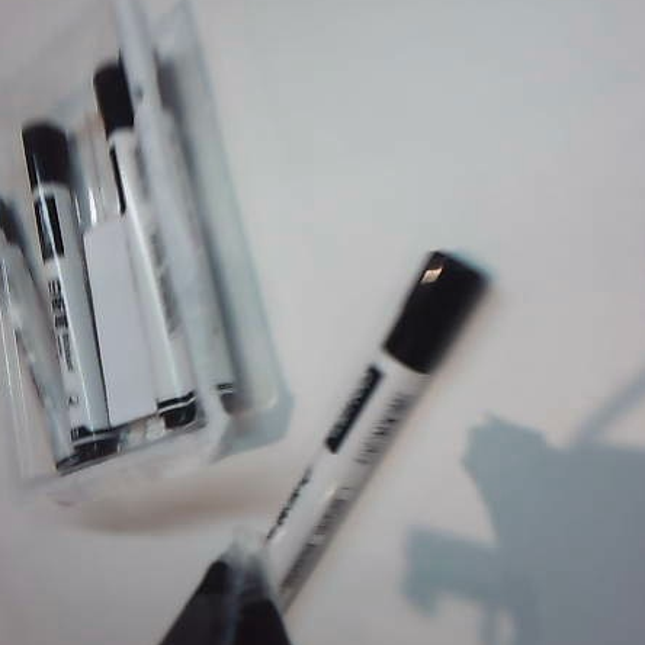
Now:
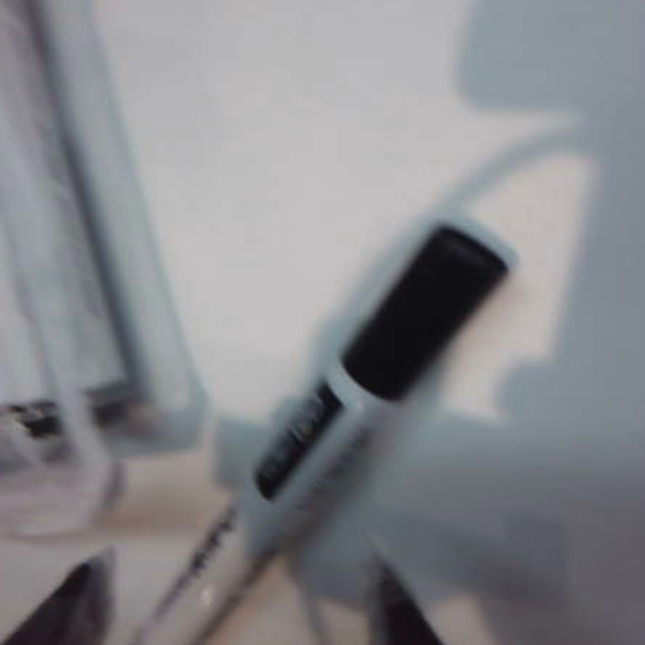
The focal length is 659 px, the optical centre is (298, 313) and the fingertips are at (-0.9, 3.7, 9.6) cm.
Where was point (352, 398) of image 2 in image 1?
[389, 370]
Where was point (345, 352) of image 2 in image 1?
[383, 342]
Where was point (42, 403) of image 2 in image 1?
[181, 396]
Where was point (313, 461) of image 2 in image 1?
[364, 418]
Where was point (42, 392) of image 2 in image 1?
[180, 389]
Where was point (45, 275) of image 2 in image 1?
[191, 292]
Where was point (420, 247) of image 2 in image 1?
[427, 264]
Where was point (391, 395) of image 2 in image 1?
[415, 368]
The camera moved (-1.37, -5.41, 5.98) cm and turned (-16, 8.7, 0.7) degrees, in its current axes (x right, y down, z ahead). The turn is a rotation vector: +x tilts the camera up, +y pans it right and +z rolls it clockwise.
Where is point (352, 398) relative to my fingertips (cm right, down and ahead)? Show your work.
Match in image 1: (389, 370)
Lens distortion: small
Corrected for the turn = (389, 370) rotated by (16, -8.7, -0.7) degrees = (288, 184)
Parallax in y = 184 − 398 = -214 px
Pixels from centre = 184 − 313 = -129 px
Depth = (focal length × move down − pixels from centre × move ahead) / parallax = (659 × (-5.41) − (-129) × 5.98) / (-214) = (-3565.19 − (-771.42)) / (-214) = -2793.77 / (-214) = 13.1 cm
Right of the camera = (x − centre x) × depth / focal length = (352 − 298) × 13.1 / 659 = 1.1 cm
Down from the camera = (y − centre y) × depth / focal length = (398 − 313) × 13.1 / 659 = 1.7 cm
Offset = (right, down, depth) − fingertips = (1.1, 1.7, 13.1) − (-0.9, 3.7, 9.6) = (2.0, -2.0, 3.5) cm
Between the fingers? no
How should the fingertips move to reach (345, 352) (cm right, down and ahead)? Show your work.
Match in image 1: (383, 342)
Lens distortion: small
Corrected for the turn = (383, 342) rotated by (16, -8.7, -0.7) degrees = (282, 155)
Parallax in y = 155 − 352 = -197 px
Pixels from centre = 155 − 313 = -158 px
Depth = (focal length × move down − pixels from centre × move ahead) / parallax = (659 × (-5.41) − (-158) × 5.98) / (-197) = (-3565.19 − (-944.84)) / (-197) = -2620.35 / (-197) = 13.3 cm
Right of the camera = (x − centre x) × depth / focal length = (345 − 298) × 13.3 / 659 = 0.9 cm
Down from the camera = (y − centre y) × depth / focal length = (352 − 313) × 13.3 / 659 = 0.8 cm
Offset = (right, down, depth) − fingertips = (0.9, 0.8, 13.3) − (-0.9, 3.7, 9.6) = (1.8, -2.9, 3.7) cm
Between the fingers? no
